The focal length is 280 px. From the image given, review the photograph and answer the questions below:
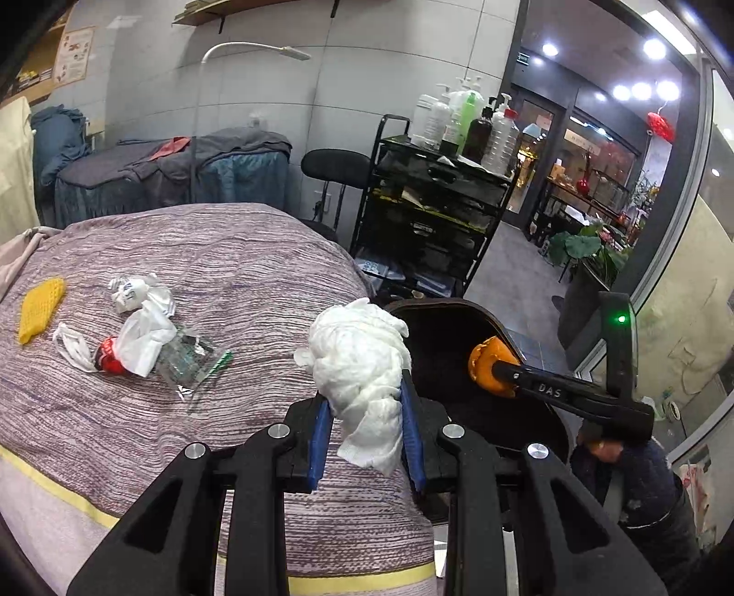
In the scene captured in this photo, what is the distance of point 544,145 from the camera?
294.8cm

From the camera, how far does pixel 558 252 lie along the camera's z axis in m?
1.620

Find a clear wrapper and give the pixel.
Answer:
(188, 362)

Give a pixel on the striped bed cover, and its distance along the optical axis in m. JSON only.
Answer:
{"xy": [184, 257], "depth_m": 0.278}

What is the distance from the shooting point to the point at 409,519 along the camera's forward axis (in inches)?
5.42

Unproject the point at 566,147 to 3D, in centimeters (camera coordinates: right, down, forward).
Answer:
(282.8, -229.1, 278.3)

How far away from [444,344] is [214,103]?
1.607 m

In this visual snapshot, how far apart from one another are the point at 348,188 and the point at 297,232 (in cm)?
77.5

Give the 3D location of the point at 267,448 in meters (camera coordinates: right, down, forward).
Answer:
(-0.028, 0.039, 0.068)

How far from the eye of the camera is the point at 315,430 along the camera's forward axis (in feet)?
0.268

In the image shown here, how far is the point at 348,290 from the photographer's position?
297 millimetres

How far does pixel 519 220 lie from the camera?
3.656 metres

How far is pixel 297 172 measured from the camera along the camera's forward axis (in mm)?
1177

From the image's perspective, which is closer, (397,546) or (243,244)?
(397,546)

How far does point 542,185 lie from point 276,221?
164.99 inches

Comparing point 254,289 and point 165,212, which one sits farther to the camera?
point 165,212

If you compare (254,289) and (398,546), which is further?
(254,289)

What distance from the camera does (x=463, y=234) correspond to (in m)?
0.675

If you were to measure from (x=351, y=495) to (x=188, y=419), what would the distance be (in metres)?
0.139
